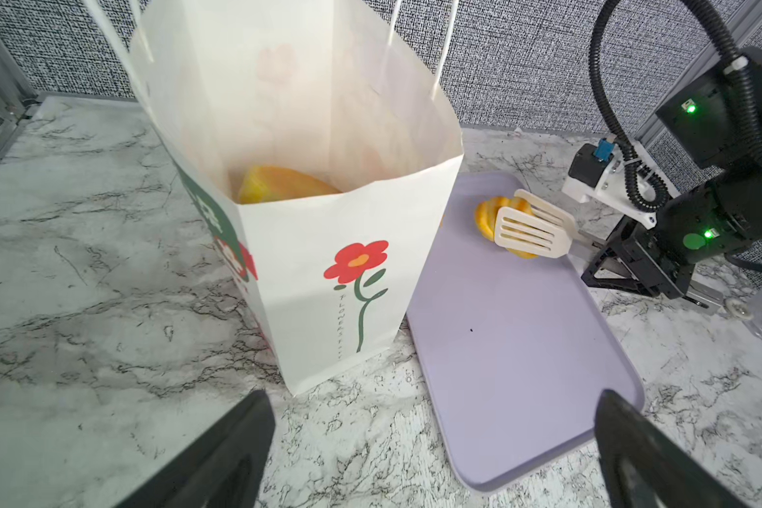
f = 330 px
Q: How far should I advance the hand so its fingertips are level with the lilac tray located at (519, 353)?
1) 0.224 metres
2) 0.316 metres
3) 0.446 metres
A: 1
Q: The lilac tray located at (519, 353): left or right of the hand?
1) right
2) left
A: 1
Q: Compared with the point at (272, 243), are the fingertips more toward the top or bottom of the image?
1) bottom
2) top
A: 1
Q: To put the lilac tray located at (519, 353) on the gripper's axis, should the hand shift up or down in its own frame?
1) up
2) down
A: 2
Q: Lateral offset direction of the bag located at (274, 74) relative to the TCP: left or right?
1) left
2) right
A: 1
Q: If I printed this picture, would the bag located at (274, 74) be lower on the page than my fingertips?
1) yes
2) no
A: 2
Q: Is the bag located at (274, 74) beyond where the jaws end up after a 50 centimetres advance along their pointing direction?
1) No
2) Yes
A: 1
